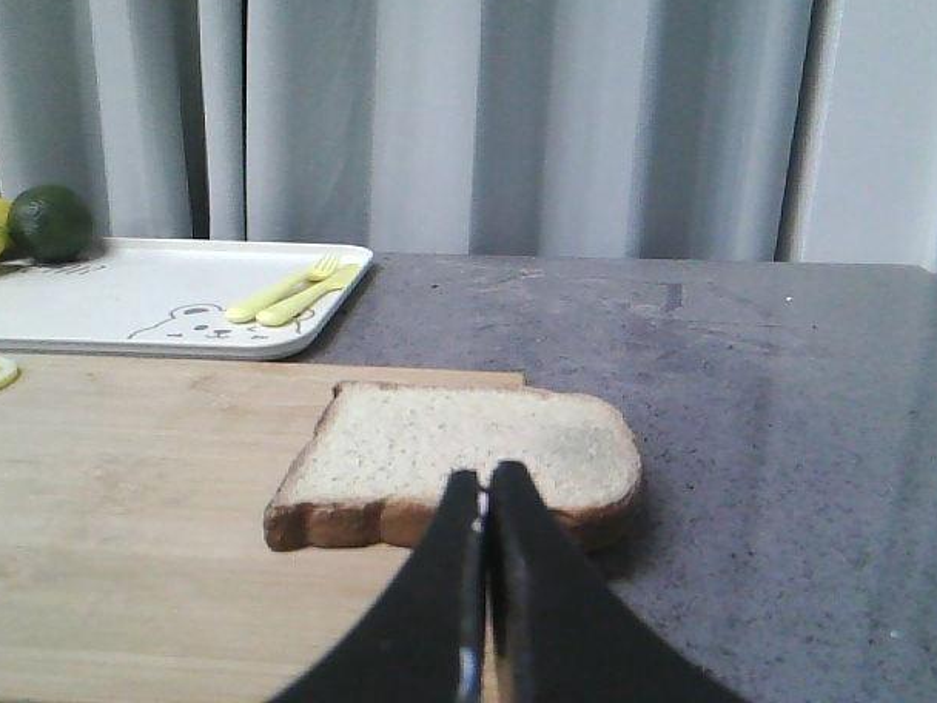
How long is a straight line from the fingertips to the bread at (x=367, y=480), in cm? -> roughly 18.1 centimeters
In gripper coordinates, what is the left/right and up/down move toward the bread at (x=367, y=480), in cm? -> left 4.7 centimeters and down 8.9 centimeters
